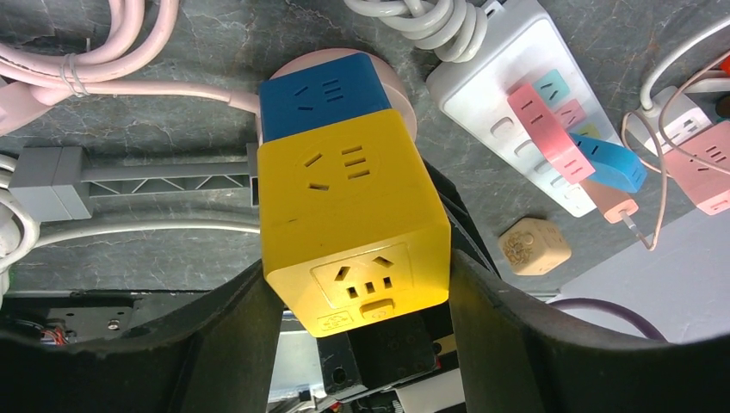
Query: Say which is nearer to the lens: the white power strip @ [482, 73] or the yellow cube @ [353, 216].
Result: yellow cube
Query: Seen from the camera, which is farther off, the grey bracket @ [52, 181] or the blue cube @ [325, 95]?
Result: grey bracket
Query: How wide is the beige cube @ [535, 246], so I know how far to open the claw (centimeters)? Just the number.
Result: 7.7
